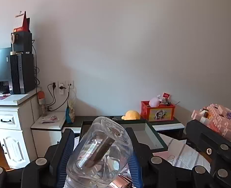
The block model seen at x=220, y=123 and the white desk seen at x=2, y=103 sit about 1.31 m from each other.
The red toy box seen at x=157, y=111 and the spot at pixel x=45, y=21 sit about 1.51 m from each other.
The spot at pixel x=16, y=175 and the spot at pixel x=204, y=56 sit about 2.08 m from each other.
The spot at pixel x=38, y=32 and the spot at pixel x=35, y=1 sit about 0.40 m from each other.
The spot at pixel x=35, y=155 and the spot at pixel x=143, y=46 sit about 1.58 m from each other.
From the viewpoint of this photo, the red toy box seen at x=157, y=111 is 1.48 m away.
